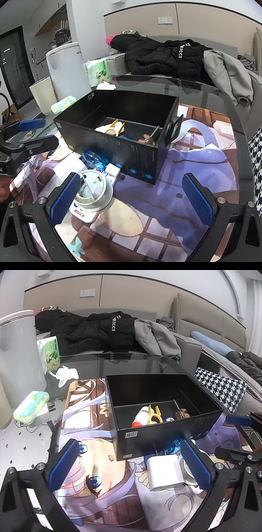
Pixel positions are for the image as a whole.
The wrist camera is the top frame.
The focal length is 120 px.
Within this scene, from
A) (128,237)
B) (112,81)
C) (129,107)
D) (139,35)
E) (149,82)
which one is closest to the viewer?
(128,237)

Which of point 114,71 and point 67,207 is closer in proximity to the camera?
point 67,207

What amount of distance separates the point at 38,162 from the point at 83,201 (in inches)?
6.63

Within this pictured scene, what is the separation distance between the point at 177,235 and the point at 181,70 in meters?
0.795

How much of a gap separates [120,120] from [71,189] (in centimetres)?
20.2

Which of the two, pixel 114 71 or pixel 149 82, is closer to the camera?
pixel 149 82

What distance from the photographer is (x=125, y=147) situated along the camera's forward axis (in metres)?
0.128

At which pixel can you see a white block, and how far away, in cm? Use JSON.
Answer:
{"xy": [85, 213], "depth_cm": 12.1}

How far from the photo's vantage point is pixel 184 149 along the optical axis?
19.3 cm

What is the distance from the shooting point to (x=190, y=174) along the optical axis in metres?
0.098

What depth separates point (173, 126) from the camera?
0.165 meters

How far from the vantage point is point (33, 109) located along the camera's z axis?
1.874m

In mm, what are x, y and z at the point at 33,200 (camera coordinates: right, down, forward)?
(-169, 114, 136)

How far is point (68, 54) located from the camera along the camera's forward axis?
1.049 feet

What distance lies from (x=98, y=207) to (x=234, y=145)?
0.258 meters

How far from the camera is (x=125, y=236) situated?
0.335 ft

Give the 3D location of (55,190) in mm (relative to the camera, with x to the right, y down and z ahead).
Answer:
(-56, 43, 71)

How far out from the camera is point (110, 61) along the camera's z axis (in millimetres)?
840
